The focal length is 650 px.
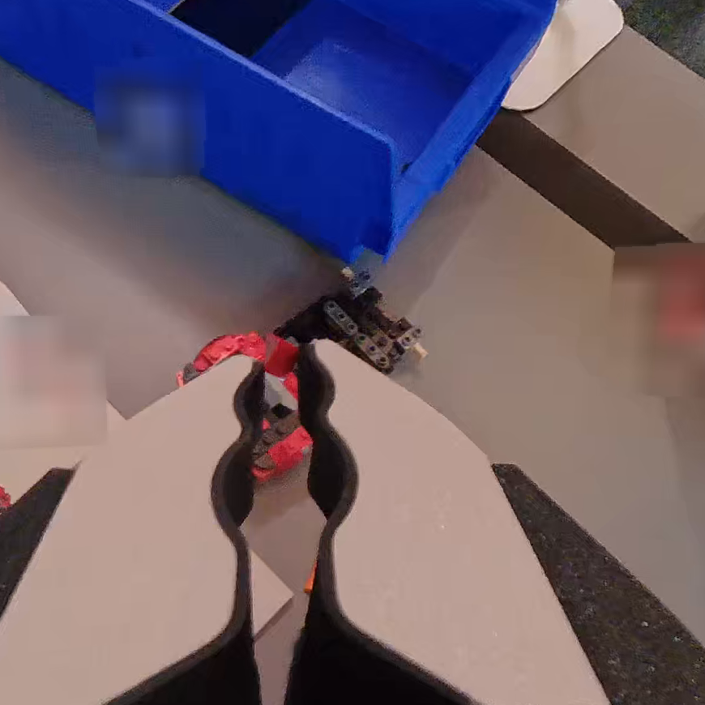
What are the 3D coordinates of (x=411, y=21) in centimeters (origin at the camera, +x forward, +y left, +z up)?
(45.8, -3.4, 21.5)

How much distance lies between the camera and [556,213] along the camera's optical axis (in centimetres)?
43.6

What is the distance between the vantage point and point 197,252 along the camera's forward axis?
1.182 ft

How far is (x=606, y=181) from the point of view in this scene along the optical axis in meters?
0.460

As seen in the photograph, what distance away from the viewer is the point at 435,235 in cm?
40.5

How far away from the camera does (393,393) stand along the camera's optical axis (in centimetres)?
11.3

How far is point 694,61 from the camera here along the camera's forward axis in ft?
5.777

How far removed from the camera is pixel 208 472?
0.298 ft

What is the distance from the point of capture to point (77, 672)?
62 millimetres

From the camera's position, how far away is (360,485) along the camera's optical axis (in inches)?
3.54
